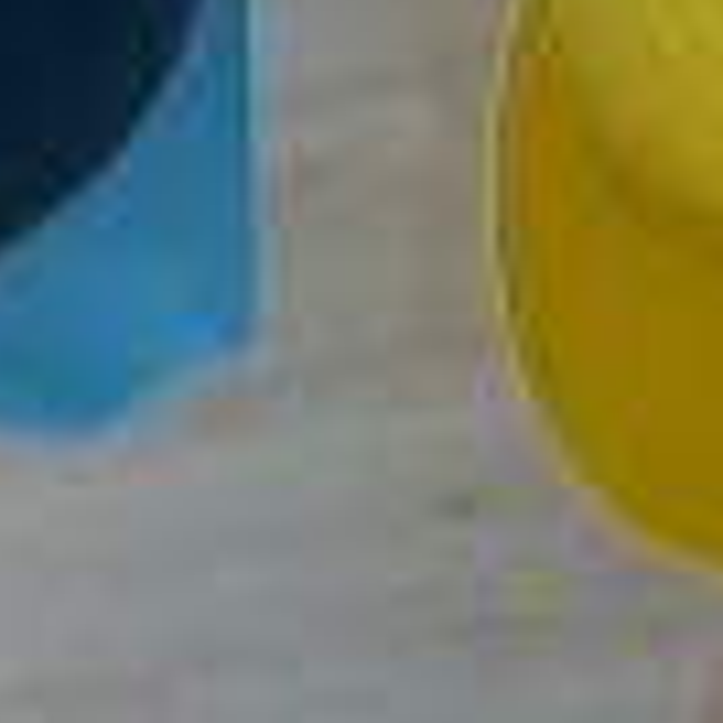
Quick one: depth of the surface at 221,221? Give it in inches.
The depth is 4.7 in.
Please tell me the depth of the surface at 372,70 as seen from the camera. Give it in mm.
Maybe 221 mm.
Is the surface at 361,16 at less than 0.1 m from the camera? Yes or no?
No
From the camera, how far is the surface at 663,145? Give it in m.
I'd estimate 0.229 m.
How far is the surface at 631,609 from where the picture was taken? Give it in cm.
The depth is 28.3 cm.
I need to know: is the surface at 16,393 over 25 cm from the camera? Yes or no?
No
